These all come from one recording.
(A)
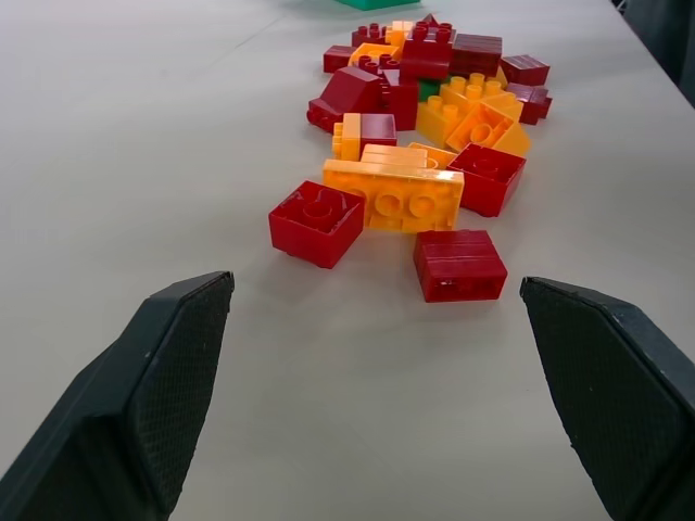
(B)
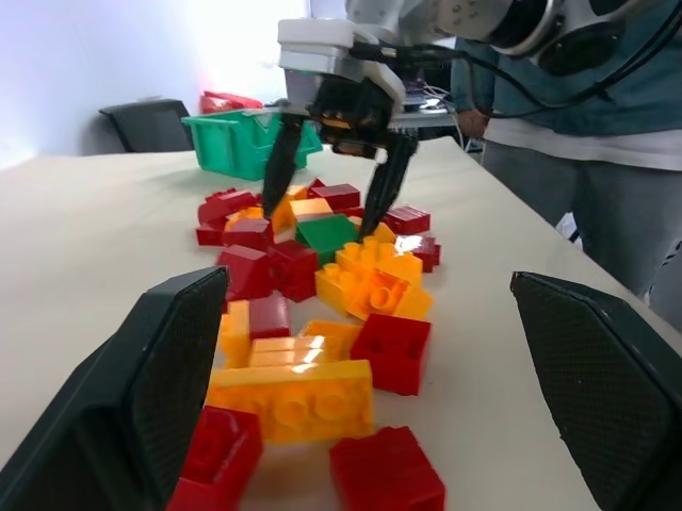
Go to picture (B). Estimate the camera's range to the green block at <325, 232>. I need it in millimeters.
306
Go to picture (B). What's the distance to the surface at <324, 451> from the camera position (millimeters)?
174
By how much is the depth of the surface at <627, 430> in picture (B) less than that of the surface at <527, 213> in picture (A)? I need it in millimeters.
158
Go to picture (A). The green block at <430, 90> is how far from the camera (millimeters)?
287
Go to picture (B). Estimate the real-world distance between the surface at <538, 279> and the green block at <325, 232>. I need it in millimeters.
219
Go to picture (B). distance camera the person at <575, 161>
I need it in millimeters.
889
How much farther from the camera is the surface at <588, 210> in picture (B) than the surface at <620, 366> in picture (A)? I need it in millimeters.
851
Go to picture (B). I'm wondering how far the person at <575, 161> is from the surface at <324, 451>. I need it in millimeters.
924
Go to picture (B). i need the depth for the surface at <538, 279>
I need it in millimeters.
95
